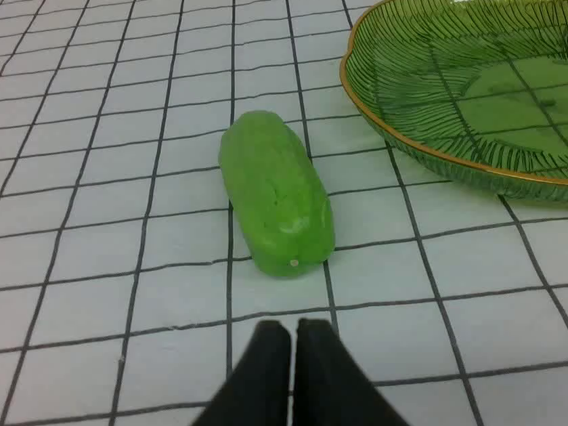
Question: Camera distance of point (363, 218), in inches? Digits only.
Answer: 12.8

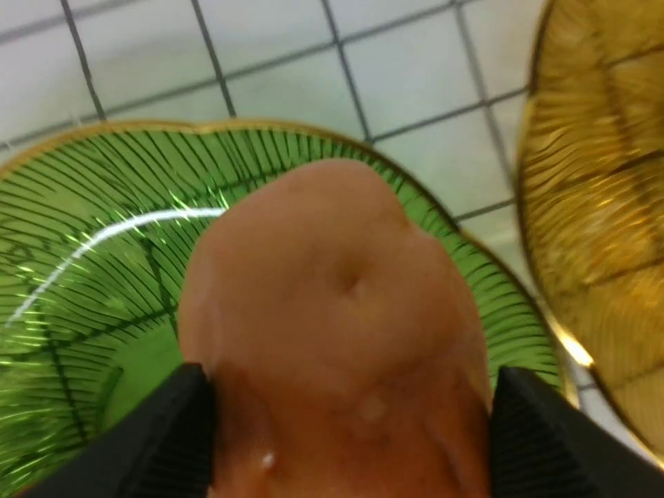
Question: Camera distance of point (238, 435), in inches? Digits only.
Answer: 4.1

